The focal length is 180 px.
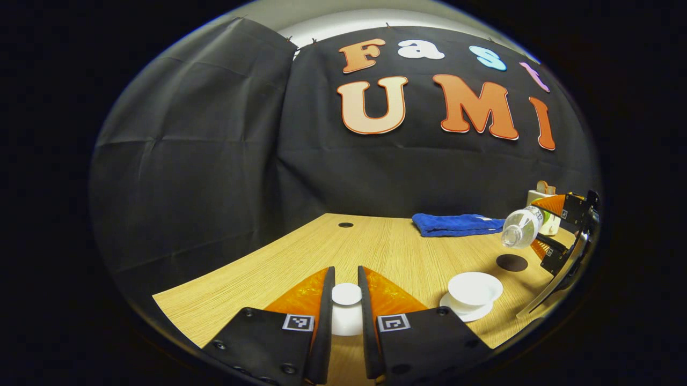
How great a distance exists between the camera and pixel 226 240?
46.6 cm

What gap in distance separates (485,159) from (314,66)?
3.335 feet

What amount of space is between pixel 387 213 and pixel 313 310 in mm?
677

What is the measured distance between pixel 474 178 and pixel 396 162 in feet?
1.118

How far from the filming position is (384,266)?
33.8 cm

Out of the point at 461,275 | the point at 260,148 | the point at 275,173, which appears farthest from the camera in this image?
the point at 275,173

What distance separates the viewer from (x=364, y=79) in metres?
0.640

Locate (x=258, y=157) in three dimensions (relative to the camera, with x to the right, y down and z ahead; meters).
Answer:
(-0.335, -0.165, 0.605)

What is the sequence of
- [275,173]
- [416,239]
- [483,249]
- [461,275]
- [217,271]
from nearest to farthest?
[461,275], [217,271], [483,249], [416,239], [275,173]

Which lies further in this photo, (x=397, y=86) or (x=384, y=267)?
(x=397, y=86)

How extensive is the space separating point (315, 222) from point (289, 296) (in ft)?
1.958

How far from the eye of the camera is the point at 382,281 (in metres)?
0.114

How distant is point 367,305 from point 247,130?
2.301ft

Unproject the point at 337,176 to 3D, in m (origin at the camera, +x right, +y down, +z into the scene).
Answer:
(-0.025, -0.093, 0.779)

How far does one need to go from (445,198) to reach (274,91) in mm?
971

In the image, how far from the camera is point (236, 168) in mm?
518

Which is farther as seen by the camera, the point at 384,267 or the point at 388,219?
the point at 388,219

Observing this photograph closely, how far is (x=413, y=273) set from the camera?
0.299 meters

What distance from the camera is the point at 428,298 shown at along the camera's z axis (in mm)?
208

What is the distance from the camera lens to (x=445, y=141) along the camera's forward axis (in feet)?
1.841

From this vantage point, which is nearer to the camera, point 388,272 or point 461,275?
point 461,275

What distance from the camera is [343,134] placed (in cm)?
73.8

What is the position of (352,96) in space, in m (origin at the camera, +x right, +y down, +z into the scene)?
(0.042, -0.525, 0.683)
